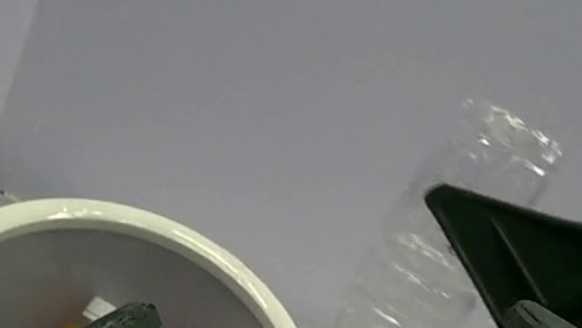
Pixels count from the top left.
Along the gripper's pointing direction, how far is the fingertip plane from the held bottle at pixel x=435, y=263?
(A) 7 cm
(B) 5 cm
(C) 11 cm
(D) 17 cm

C

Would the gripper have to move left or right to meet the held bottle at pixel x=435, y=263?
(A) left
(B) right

B

